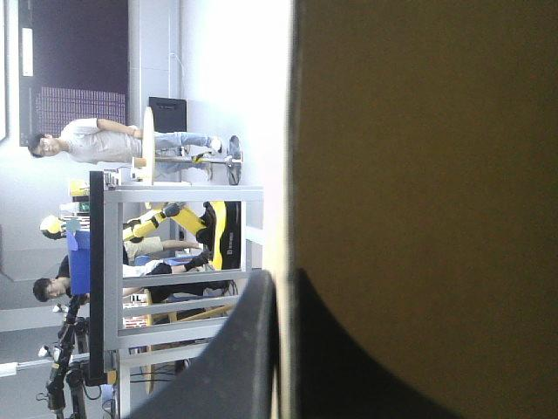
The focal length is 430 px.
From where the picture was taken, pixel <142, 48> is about 4.71 meters away.
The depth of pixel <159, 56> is 4.79 meters.
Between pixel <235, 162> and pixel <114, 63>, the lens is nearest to pixel <235, 162>.
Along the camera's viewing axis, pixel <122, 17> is 4.58 meters out.
